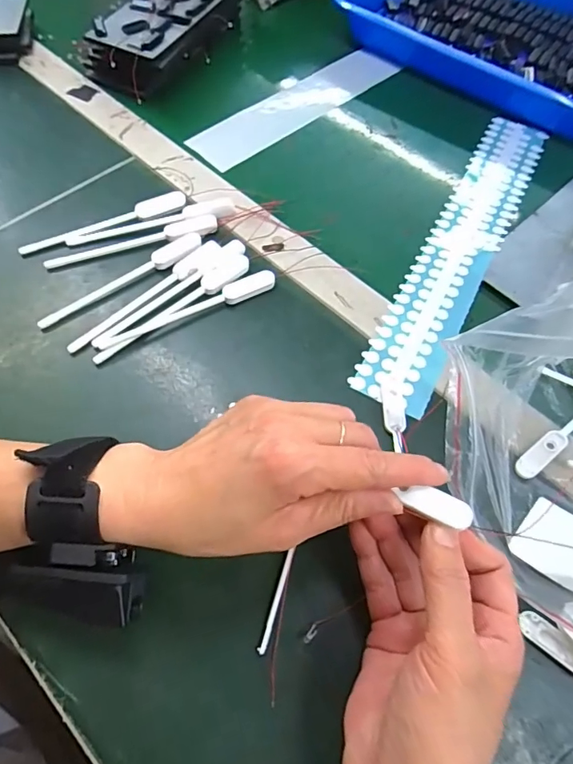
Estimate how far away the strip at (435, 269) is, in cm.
43.9
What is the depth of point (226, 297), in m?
0.38
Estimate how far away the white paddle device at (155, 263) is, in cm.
39.4
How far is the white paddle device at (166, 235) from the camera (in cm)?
41.5
